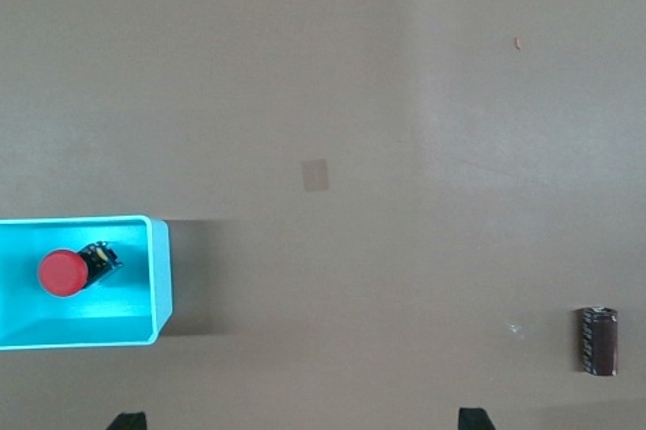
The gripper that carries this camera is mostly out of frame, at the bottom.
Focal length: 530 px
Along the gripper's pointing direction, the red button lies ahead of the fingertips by 0.258 meters.
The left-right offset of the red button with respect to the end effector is 0.214 meters left.
